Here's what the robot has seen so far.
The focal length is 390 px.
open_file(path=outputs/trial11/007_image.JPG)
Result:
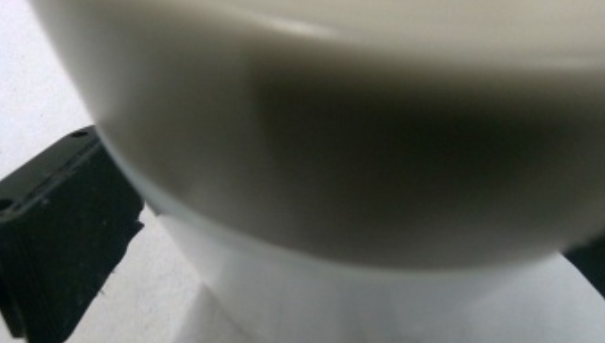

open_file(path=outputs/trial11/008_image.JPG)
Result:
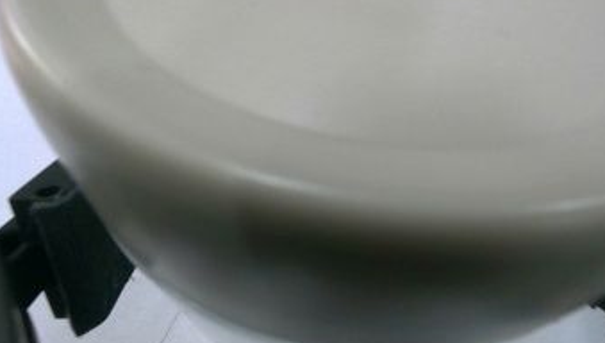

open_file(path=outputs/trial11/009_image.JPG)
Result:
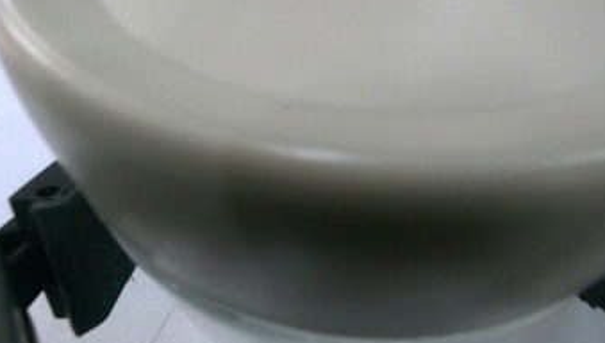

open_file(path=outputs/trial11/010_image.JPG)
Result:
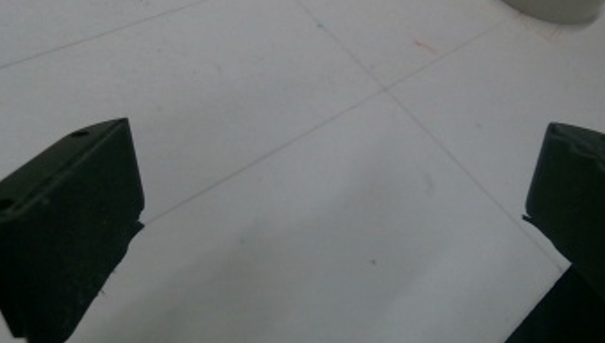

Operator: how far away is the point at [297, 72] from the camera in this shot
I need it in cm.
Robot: 18.1cm
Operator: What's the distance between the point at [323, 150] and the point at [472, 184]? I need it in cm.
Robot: 6.5cm
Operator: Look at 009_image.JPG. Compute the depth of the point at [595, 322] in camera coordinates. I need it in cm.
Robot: 18.9cm
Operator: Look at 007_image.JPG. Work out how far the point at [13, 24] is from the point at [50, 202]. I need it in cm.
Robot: 18.9cm
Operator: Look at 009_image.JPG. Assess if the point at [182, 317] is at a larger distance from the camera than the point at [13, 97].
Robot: no
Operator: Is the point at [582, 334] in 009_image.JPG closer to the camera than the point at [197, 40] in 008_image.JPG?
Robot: no
